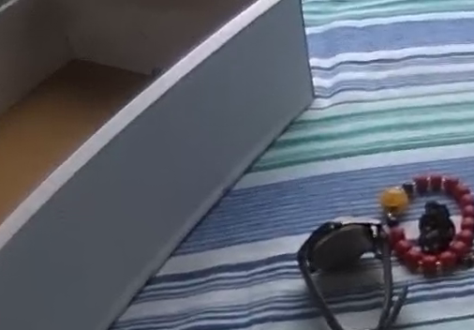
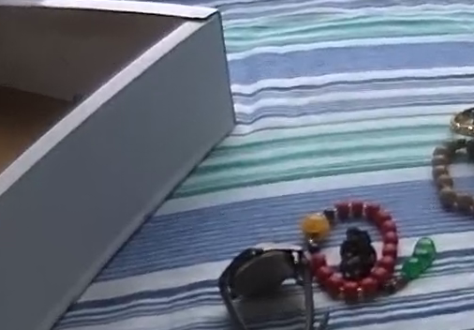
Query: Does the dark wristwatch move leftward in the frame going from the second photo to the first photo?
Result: no
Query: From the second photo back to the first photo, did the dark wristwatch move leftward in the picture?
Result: no
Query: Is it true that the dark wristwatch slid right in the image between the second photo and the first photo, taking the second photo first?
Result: yes
